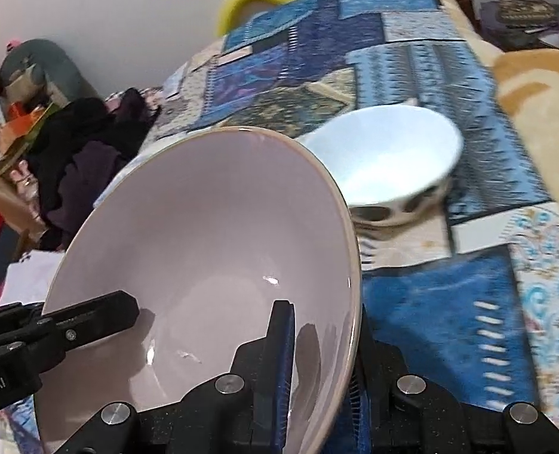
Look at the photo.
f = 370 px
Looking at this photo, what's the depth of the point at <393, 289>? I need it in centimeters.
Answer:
Maybe 24.3 centimeters.
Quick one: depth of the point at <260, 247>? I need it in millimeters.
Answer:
Roughly 153 millimeters from the viewpoint.
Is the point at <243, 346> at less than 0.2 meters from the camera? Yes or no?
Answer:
yes
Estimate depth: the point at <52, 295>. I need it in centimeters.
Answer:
15.7 centimeters or so.
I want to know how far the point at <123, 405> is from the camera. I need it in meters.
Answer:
0.072 meters.
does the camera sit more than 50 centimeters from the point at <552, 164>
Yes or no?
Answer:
no
